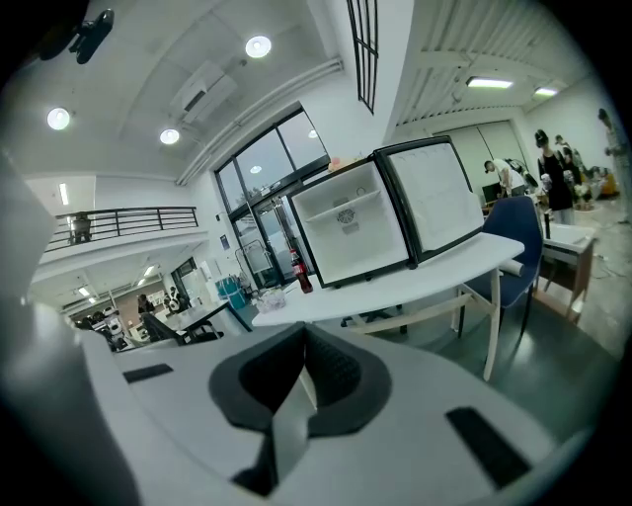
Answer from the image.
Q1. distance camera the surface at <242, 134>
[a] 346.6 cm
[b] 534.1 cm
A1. [a] 346.6 cm

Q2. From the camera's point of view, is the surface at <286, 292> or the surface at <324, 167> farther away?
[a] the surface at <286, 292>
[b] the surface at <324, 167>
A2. [b] the surface at <324, 167>

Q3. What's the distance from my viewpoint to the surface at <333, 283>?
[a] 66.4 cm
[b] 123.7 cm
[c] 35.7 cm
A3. [a] 66.4 cm

